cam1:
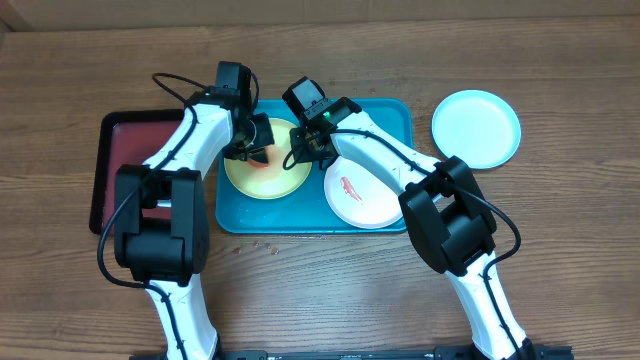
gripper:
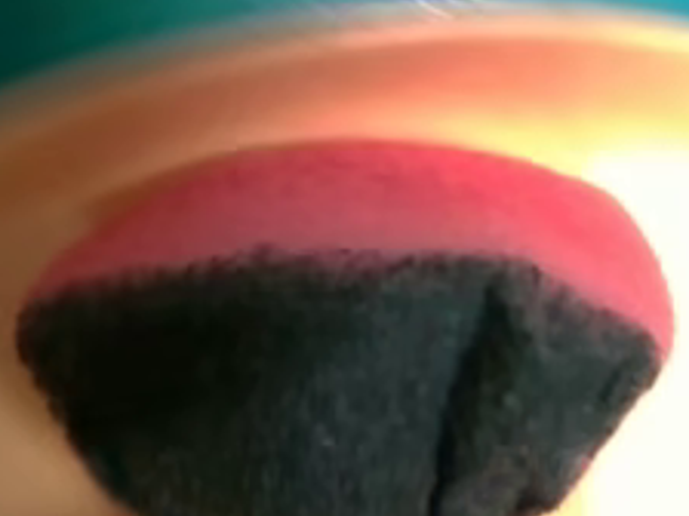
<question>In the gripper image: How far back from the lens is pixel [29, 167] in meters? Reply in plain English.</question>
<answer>Pixel [29, 167] is at a depth of 0.093 m.</answer>
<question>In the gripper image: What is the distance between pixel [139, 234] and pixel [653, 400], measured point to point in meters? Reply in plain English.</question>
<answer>The straight-line distance between pixel [139, 234] and pixel [653, 400] is 0.060 m.</answer>
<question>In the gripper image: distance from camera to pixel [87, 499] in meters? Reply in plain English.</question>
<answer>The depth at pixel [87, 499] is 0.101 m.</answer>
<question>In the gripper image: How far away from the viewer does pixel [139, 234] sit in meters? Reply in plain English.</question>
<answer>The distance from the camera to pixel [139, 234] comes out to 0.094 m.</answer>
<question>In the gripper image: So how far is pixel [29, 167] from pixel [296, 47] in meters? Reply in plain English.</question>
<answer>The estimated distance from pixel [296, 47] to pixel [29, 167] is 0.027 m.</answer>
